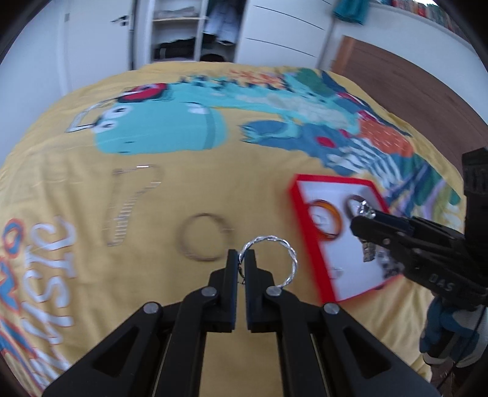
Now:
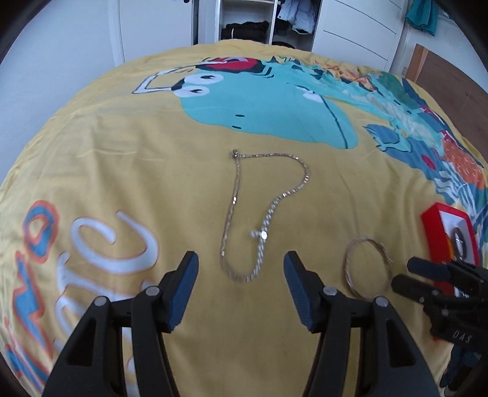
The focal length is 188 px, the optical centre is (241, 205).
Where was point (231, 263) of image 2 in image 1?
[107, 237]
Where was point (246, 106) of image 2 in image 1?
[137, 133]
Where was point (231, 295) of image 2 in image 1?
[107, 255]
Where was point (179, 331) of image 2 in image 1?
[83, 279]
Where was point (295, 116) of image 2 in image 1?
[172, 132]
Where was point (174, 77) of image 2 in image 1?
[97, 113]
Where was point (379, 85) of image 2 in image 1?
[295, 81]
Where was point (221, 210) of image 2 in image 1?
[105, 207]
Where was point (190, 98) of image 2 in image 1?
[102, 132]
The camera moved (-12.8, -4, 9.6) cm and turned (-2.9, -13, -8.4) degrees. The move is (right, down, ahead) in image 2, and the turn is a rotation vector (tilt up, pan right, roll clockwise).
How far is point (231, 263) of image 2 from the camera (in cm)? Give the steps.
Same point in image 1: (107, 237)
Lens distortion: too large to triangulate
Depth ≈ 15.0 cm
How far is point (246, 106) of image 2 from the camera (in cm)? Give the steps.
Same point in image 1: (137, 133)
Lens distortion: too large to triangulate
Depth ≈ 27.7 cm
